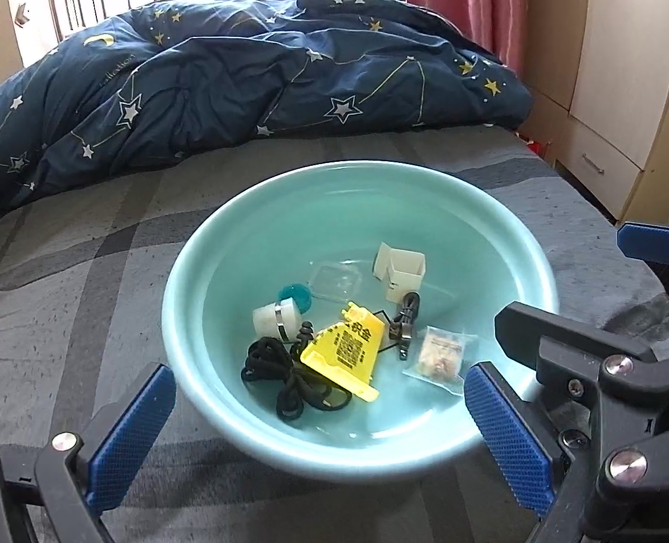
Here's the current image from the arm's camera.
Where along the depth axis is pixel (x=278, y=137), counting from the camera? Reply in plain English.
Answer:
0.553 m from the camera.
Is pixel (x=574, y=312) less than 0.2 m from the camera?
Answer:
Nope.
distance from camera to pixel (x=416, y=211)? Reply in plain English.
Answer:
0.315 m from the camera.
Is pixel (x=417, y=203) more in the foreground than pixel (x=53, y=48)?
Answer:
Yep.
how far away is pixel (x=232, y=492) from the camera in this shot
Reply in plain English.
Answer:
I'd say 0.204 m.
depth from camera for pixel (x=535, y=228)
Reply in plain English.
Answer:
0.379 m from the camera.
